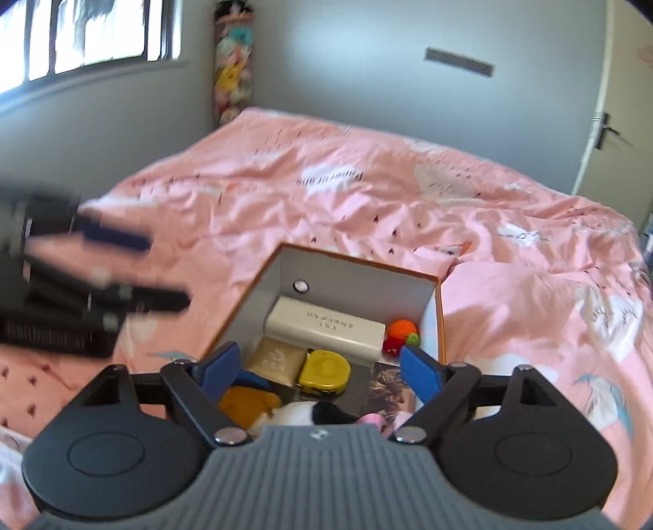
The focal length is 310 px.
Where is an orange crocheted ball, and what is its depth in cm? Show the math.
Pixel: (400, 328)
Edge pixels: (388, 337), (412, 323)
Size in the image = √((412 - 388)² + (337 - 323)²) = 28 px
Real size ≈ 3.8 cm
Depth = focal length · real size / size in the image = 310 · 3.8 / 28 = 42.1 cm
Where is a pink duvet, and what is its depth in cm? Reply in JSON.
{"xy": [545, 285], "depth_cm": 40.2}
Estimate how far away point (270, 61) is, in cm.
174.3
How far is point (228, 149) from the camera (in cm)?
94.8
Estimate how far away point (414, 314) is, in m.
0.415
